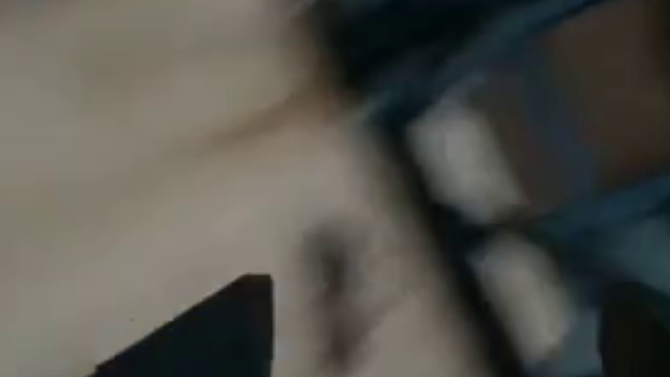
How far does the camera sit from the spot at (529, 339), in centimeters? 78.6cm
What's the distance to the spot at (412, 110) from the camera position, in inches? 28.9in
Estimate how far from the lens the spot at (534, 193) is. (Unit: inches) 95.5in
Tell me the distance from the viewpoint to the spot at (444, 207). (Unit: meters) 0.735m
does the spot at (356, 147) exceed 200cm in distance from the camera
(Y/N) N
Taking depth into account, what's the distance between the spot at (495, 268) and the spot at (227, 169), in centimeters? 32.6cm
